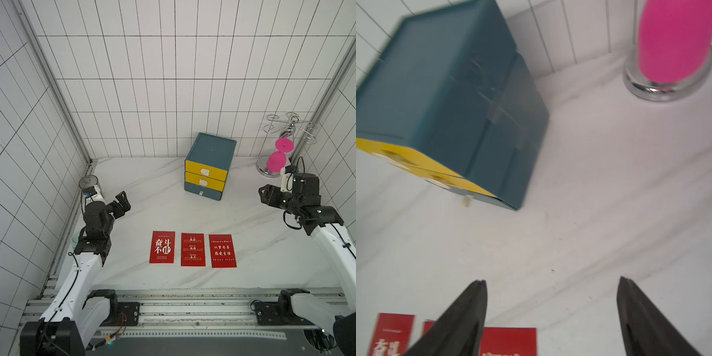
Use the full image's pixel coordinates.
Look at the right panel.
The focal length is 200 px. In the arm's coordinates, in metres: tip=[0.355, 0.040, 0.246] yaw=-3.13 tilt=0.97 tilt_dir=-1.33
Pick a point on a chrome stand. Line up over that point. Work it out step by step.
Chrome stand: at (671, 92)
Spot straight below the gripper: (601, 289)
Offset right in the picture ≈ 0.155 m
Offset up in the picture ≈ 0.289 m
Picture right, in the arm's axes = (cos(yaw), sin(yaw)) = (cos(-3.13), sin(-3.13)) = (-1.000, -0.012)
Picture up, in the arm's axes = (-sin(yaw), cos(yaw)) = (0.012, -1.000)
Move = offset right × picture right + offset up × picture up = 0.155 × (-1.000, -0.012) + 0.289 × (0.012, -1.000) = (-0.152, -0.291) m
Goal = tip + move = (0.355, 0.040) + (-0.152, -0.291) = (0.203, -0.251) m
Length of the move = √((-0.152)² + (-0.291)²) = 0.328 m
Lined up already (within 0.02 m)? 0.328 ≥ 0.02, so no
